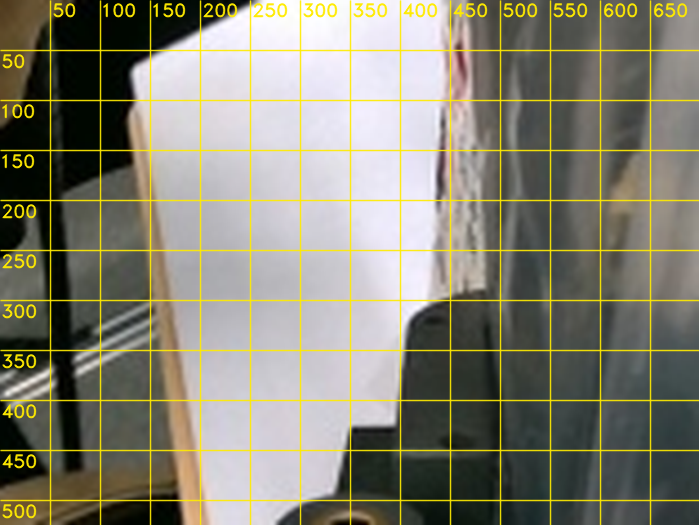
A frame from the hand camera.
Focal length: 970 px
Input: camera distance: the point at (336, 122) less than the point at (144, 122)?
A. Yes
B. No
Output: A. Yes
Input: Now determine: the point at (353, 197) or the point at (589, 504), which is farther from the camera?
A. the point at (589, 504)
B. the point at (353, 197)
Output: B. the point at (353, 197)
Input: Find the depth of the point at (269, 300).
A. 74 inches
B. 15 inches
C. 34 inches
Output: B. 15 inches
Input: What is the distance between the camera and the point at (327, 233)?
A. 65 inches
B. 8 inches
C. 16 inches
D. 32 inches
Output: C. 16 inches
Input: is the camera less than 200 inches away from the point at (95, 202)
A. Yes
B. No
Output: A. Yes
